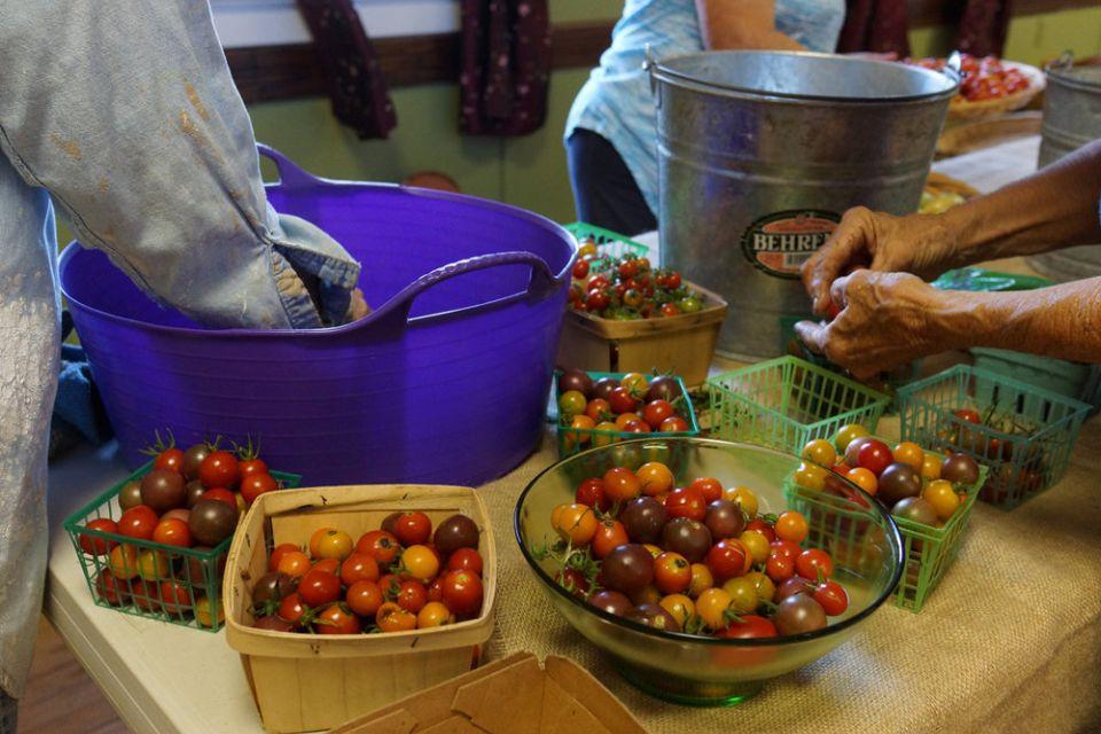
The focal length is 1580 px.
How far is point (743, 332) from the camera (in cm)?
156.1
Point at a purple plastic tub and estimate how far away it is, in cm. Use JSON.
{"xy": [364, 371], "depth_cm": 117.1}
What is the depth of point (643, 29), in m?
1.99
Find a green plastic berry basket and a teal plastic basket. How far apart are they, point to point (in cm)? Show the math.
Green plastic berry basket: pixel (151, 583), depth ≈ 114.1 cm
Teal plastic basket: pixel (788, 405), depth ≈ 140.5 cm
Gap across the image ≈ 51.6 cm
Depth gap = 140.5 - 114.1 = 26.4 cm
Straight-line distance = √(gap across the image² + depth gap²) = √(51.6² + 26.4²) = 58.0 cm
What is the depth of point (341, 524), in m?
1.14
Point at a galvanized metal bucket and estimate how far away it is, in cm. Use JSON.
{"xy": [781, 170], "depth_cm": 145.3}
